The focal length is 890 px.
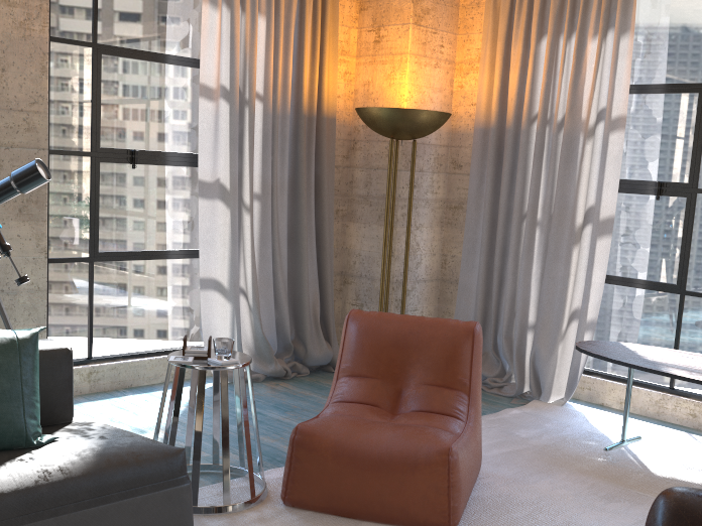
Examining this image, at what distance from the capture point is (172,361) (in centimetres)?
367

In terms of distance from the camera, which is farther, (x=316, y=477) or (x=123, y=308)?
(x=123, y=308)

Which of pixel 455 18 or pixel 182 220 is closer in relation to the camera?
pixel 182 220

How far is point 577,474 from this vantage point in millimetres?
4377

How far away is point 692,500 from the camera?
2.63 metres

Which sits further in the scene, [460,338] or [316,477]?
[460,338]

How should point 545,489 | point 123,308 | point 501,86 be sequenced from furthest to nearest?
1. point 501,86
2. point 123,308
3. point 545,489

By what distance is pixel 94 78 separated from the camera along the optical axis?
5274mm

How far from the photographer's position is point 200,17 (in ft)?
18.8

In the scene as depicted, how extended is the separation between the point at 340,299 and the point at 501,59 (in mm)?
2109

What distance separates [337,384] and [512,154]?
249cm

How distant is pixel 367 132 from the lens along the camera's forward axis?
6576 millimetres

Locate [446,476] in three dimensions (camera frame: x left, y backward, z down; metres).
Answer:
(-0.38, -3.57, 0.86)

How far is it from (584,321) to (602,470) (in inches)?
53.7

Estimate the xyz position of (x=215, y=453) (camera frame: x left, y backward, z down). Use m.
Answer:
(0.63, -4.14, 0.89)

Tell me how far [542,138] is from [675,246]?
109 cm

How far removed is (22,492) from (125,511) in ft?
1.31

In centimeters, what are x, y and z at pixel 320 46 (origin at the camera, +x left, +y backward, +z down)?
(21, -624, -149)

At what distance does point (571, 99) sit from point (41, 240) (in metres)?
3.33

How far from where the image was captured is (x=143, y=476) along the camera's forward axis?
323 cm

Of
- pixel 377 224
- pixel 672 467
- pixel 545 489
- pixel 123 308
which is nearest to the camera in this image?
pixel 545 489

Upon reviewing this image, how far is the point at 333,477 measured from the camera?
3676 mm

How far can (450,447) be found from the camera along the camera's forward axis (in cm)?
360
